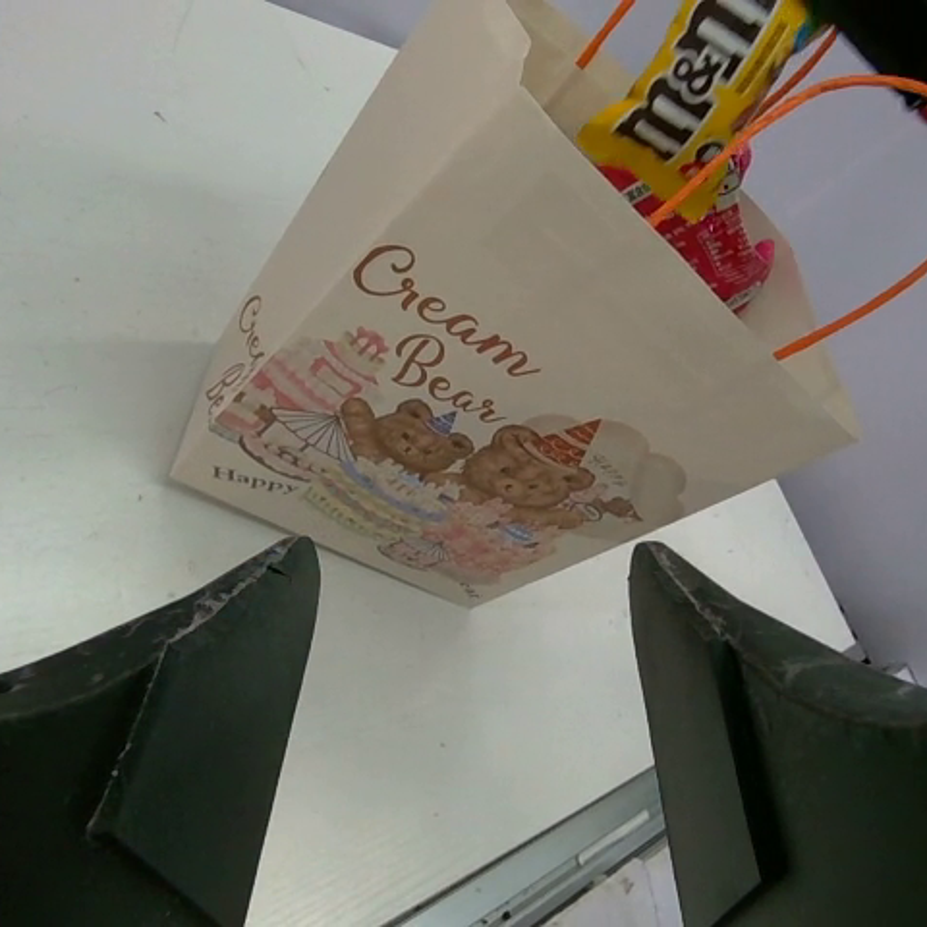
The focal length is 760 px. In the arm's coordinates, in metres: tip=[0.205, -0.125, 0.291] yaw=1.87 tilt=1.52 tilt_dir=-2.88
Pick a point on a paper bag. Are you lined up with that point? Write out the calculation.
Paper bag: pixel (476, 381)
Where the gripper would land, going straight down: (103, 799)
Error right in the image ≈ 0.060 m
Error up in the image ≈ 0.143 m
Image right, in the arm's axes = (cos(yaw), sin(yaw)) = (cos(1.87), sin(1.87)) = (-0.295, 0.956)
Image up, in the arm's axes = (-sin(yaw), cos(yaw)) = (-0.956, -0.295)
Move = error right · image right + error up · image up = 0.060 · (-0.295, 0.956) + 0.143 · (-0.956, -0.295) = (-0.154, 0.015) m
New position = tip + move = (0.205, -0.125) + (-0.154, 0.015) = (0.051, -0.110) m
Distance to move = √((-0.154)² + 0.015²) = 0.155 m
Lined up (within 0.02 m)? 0.155 ≥ 0.02, so no
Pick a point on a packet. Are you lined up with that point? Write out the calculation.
Packet: pixel (719, 58)
Where the gripper would land, going straight down: (103, 799)
Error right in the image ≈ 0.071 m
Error up in the image ≈ 0.212 m
Image right, in the arm's axes = (cos(yaw), sin(yaw)) = (cos(1.87), sin(1.87)) = (-0.295, 0.956)
Image up, in the arm's axes = (-sin(yaw), cos(yaw)) = (-0.956, -0.295)
Move = error right · image right + error up · image up = 0.071 · (-0.295, 0.956) + 0.212 · (-0.956, -0.295) = (-0.224, 0.005) m
New position = tip + move = (0.205, -0.125) + (-0.224, 0.005) = (-0.019, -0.120) m
Distance to move = √((-0.224)² + 0.005²) = 0.224 m
Lined up (within 0.02 m)? 0.224 ≥ 0.02, so no
